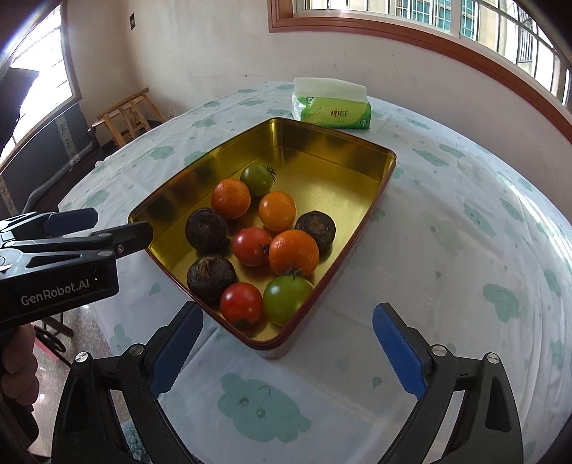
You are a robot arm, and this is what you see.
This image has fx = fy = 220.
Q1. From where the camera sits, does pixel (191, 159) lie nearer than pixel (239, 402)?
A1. no

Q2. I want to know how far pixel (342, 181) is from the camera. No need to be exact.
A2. approx. 25 centimeters

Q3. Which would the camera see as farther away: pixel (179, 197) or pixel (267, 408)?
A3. pixel (179, 197)

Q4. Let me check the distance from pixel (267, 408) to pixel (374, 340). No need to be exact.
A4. approx. 9 centimeters

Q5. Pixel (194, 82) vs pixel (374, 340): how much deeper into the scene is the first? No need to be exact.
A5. approx. 103 centimeters

